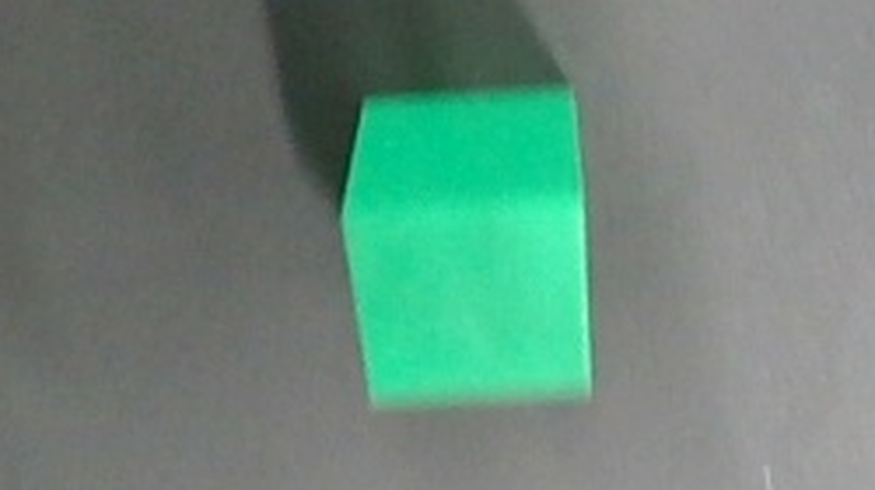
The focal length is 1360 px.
How wide should I open the fingers to get around the green cube? Round it. -> My estimate is 3 centimeters.
What is the longest measurement of the green cube? Round it. -> Maybe 5 centimeters.
